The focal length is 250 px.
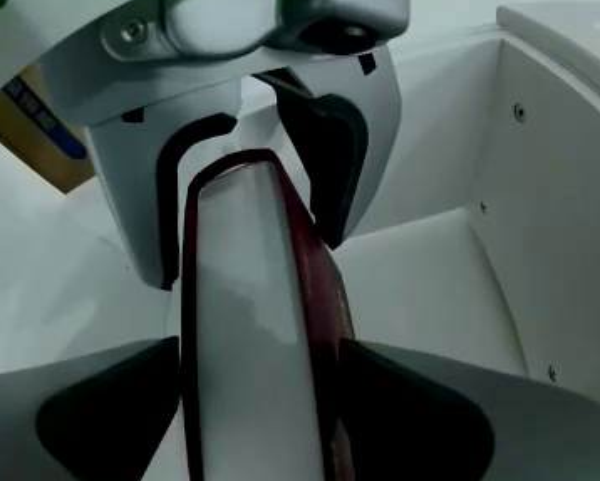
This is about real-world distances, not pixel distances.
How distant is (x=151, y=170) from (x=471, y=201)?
0.34 metres

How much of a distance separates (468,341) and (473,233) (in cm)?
13.2

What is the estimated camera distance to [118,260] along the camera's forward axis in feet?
1.01

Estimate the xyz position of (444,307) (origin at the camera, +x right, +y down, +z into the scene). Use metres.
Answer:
(0.169, 0.078, 0.280)

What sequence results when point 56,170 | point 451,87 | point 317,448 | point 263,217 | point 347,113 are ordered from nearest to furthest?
point 317,448 → point 263,217 → point 347,113 → point 451,87 → point 56,170

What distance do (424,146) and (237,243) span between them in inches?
8.68

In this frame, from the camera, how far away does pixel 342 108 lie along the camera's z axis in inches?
3.92

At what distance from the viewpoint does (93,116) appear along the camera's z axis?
0.196 feet

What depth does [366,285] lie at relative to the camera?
32.0cm

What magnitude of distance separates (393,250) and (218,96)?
0.979 feet

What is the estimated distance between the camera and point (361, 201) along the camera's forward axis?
0.13m

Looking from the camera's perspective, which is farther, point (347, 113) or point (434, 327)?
point (434, 327)

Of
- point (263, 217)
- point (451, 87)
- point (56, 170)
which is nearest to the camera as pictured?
point (263, 217)

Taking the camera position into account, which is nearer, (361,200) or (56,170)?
(361,200)

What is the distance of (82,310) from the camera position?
0.786 feet

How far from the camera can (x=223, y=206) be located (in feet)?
0.27

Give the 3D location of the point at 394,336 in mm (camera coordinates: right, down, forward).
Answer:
(110, 109, 283)

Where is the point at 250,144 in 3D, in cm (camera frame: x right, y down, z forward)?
(-4.1, -8.2, 20.5)

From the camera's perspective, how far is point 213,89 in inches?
3.01

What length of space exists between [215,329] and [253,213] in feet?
0.13

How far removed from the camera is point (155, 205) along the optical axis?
0.09 meters

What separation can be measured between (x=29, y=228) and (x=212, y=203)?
29.2 cm
